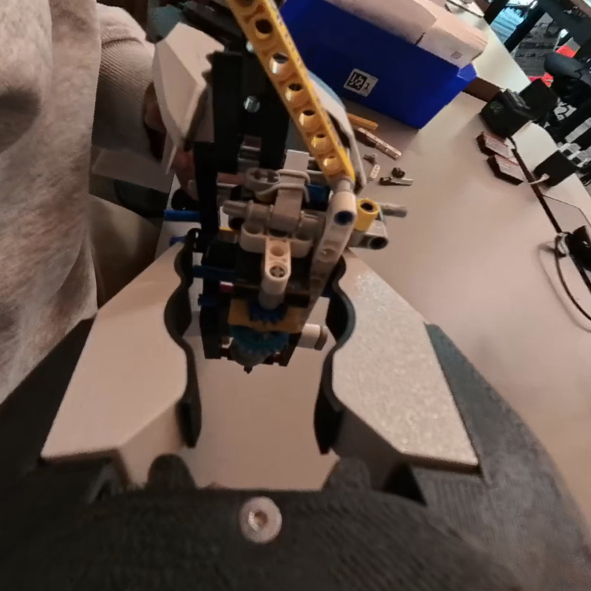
**Question:** How far is the point at (204, 239) away from the point at (268, 467) in cm? A rough figure will do. Number only.
**Answer:** 18

**Question:** Need depth of the point at (269, 341) from the camera. (Unit: cm) A rough figure will do. Number only.
**Answer:** 13

**Question:** I want to know how far the point at (538, 178) is from the point at (269, 341). (Unit: cm) A rough figure will do. Number only.
**Answer:** 75

**Question:** Range to the point at (268, 467) in cm? A rough figure will do. Number only.
**Answer:** 24

**Question:** Camera distance of the point at (523, 279) in cm? A rough figure will do. Number only.
**Answer:** 49

**Question:** Is it the case that the point at (538, 178) is closer to the camera than the point at (239, 108)?
**Answer:** nope

**Question:** From this vantage point, how far off is the point at (204, 239) in cm? A rough figure will do. Number only.
**Answer:** 13

